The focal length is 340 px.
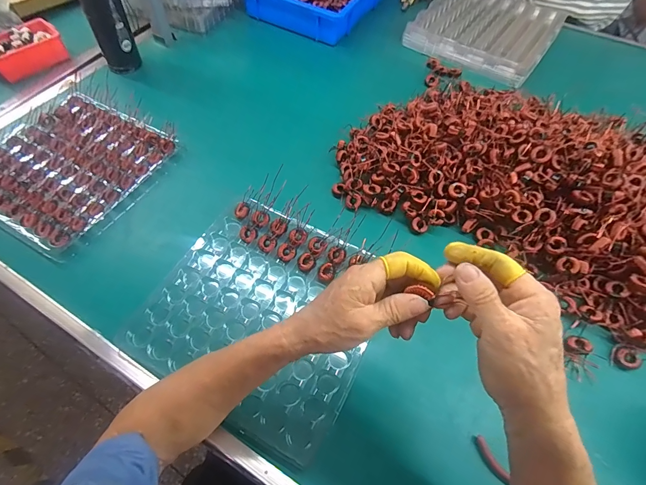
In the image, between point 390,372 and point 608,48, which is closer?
point 390,372

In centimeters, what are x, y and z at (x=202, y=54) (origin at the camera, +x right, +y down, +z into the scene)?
(-28.4, -43.7, 80.0)

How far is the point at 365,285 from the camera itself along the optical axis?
287 mm

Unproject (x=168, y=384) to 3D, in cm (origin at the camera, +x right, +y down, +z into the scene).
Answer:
(-15.3, 14.1, 32.6)

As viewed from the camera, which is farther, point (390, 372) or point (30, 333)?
point (30, 333)

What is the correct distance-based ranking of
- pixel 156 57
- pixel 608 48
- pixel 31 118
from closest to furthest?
1. pixel 31 118
2. pixel 156 57
3. pixel 608 48

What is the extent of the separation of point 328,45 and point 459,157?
478mm

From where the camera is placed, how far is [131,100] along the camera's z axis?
24.76 inches

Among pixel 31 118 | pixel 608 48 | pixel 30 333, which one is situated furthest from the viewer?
pixel 30 333

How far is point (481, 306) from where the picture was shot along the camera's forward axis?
0.273 m

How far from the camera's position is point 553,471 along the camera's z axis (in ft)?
0.871

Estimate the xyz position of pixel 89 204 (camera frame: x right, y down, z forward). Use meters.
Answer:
(-0.368, -0.059, 0.519)

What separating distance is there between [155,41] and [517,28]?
850mm

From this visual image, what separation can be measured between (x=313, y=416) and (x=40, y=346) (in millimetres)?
1118

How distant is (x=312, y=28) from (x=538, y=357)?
837 mm

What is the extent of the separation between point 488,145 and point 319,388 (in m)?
0.463

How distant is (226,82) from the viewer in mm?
736

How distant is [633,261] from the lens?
1.600ft

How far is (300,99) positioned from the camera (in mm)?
732

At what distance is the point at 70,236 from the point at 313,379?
410mm

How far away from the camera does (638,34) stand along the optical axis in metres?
1.299

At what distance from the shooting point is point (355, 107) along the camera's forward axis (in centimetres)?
74.0

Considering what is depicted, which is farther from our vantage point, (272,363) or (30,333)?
(30,333)
